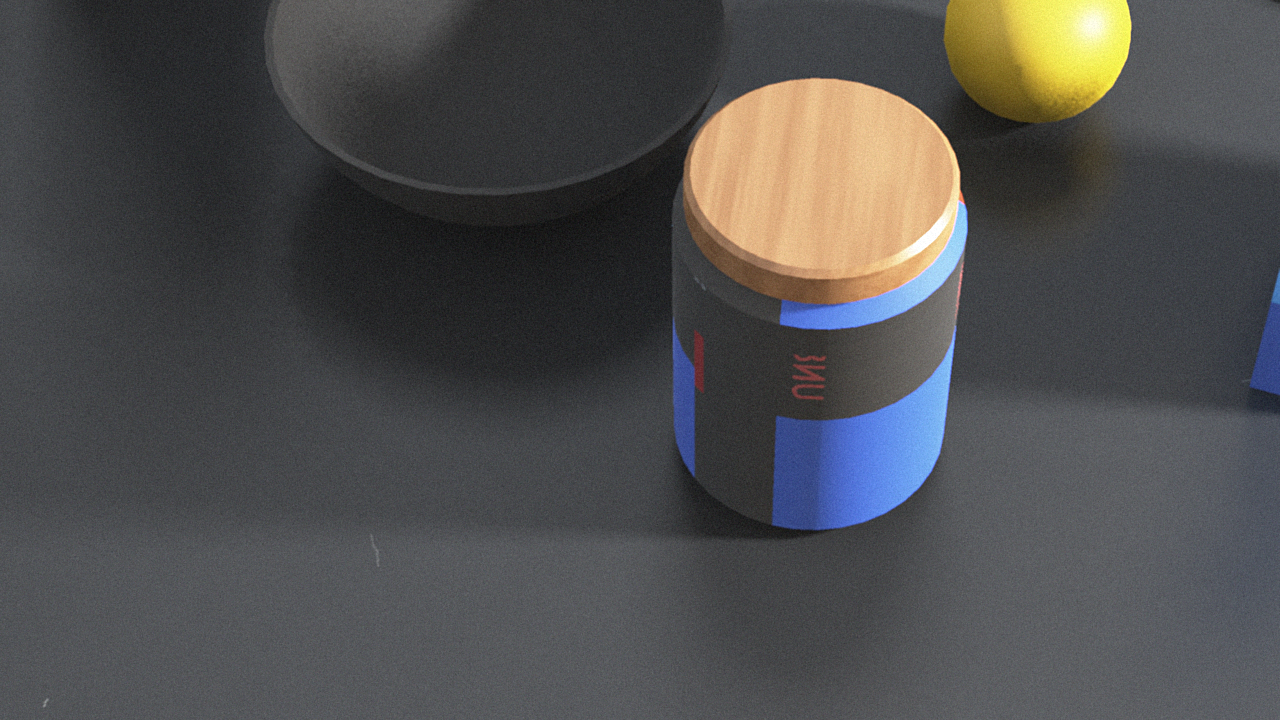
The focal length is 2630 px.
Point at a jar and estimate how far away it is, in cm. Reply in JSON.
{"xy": [815, 301], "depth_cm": 76.4}
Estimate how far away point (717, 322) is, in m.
0.785
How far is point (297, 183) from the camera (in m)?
0.954
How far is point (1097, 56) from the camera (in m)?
0.928
